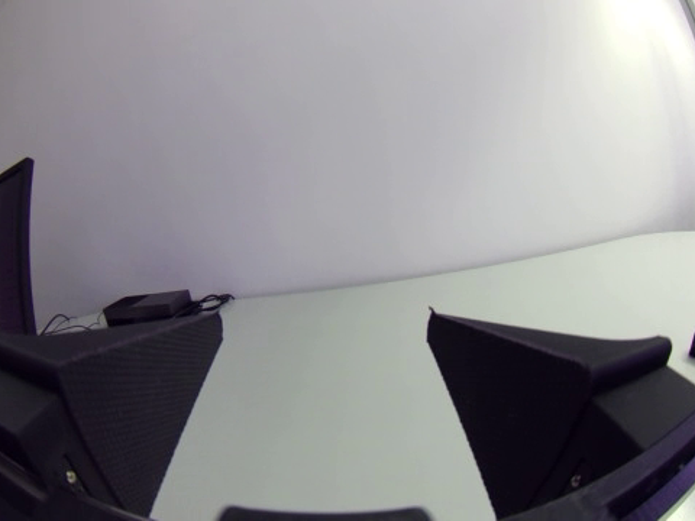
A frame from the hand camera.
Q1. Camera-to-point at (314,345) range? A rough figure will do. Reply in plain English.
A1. Seen from the camera, the point at (314,345) lies at a depth of 54 centimeters.

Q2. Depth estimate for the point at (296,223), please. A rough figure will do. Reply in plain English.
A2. Looking through the camera, the point at (296,223) is about 78 centimeters away.

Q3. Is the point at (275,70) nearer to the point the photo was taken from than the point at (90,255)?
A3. Yep.

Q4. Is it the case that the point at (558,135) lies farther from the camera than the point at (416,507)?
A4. Yep.

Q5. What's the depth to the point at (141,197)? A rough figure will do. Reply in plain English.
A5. The point at (141,197) has a depth from the camera of 79 centimeters.

